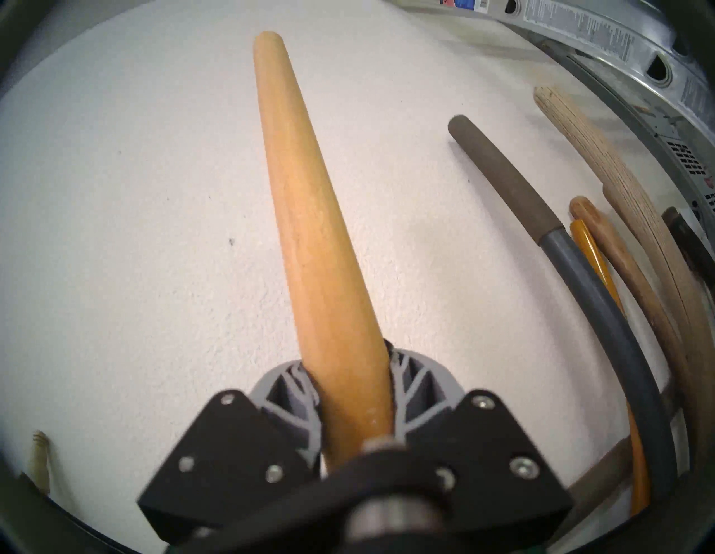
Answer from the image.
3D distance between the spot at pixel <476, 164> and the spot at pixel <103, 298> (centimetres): 48.3
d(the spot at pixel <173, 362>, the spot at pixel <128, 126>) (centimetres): 44.9
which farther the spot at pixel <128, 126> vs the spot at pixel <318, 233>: spot at pixel <128, 126>
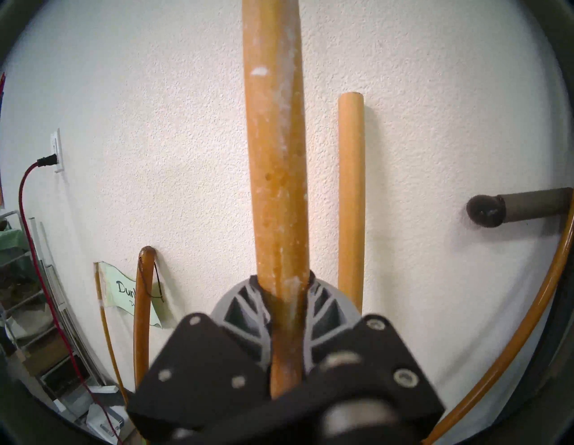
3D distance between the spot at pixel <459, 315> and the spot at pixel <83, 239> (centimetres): 86.1
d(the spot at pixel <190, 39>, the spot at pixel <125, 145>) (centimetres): 23.0
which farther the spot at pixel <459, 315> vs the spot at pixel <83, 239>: spot at pixel <83, 239>
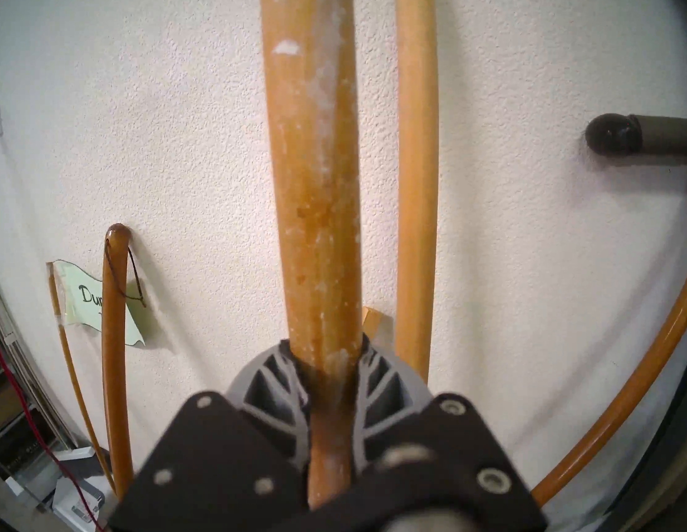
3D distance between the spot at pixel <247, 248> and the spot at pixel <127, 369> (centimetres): 41.4
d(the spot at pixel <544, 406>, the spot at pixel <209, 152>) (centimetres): 51.0
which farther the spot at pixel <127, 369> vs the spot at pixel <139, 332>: spot at pixel <127, 369>
